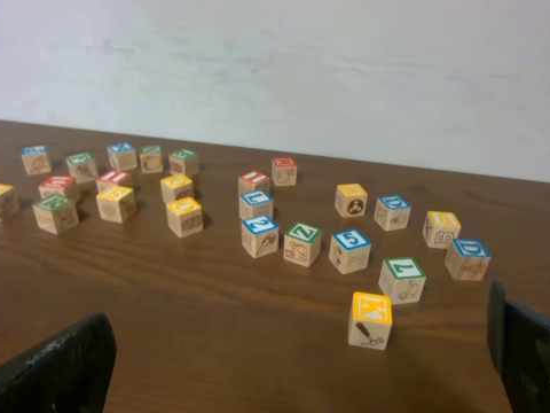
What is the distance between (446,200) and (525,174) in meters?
0.172

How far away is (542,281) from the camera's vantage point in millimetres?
360

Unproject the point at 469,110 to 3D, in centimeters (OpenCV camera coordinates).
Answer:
(28.8, -14.2, 53.4)

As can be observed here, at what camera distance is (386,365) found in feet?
0.914

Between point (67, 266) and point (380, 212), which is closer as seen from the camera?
point (67, 266)

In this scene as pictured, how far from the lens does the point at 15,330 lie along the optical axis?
30.5 centimetres

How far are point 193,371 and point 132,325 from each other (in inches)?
2.82

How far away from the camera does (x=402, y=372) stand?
27.4 cm

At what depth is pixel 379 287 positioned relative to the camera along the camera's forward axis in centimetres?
35.2

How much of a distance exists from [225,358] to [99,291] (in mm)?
140

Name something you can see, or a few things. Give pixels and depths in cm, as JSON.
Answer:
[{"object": "yellow block", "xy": [371, 318], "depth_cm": 28.1}]

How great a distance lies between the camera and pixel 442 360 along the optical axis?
28.3cm

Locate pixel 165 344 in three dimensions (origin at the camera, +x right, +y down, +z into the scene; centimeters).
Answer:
(-8.5, 10.8, 29.4)

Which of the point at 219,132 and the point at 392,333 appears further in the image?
the point at 219,132

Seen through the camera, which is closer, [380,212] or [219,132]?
[380,212]

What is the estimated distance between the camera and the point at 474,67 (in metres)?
0.504

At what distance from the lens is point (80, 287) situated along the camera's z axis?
1.139ft

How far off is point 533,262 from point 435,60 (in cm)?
29.9
